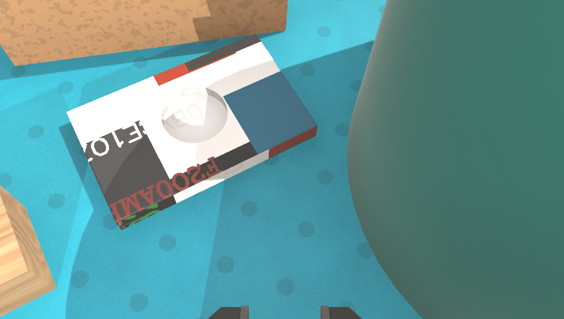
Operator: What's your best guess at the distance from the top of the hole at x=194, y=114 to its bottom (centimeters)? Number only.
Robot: 0.5
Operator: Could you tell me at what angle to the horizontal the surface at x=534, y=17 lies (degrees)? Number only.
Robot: 90
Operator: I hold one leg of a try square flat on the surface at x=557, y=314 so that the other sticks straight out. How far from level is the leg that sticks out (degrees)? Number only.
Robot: 0
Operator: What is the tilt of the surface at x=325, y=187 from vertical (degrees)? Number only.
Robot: 90
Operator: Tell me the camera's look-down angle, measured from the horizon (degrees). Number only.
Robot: 64
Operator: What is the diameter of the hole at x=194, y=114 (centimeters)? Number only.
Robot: 2.4
